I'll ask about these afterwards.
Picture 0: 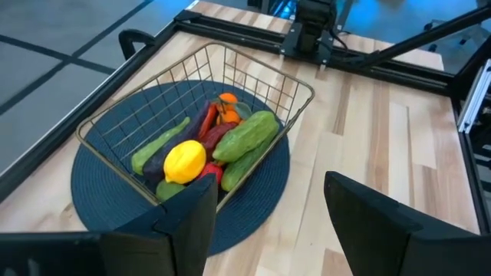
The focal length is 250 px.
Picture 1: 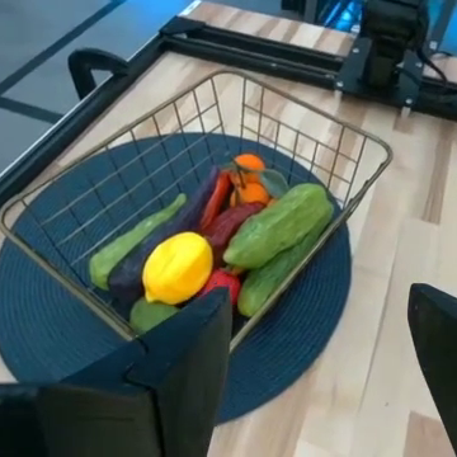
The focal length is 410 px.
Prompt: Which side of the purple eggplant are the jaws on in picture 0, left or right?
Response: Right.

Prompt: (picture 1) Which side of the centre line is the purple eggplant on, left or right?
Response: Left.

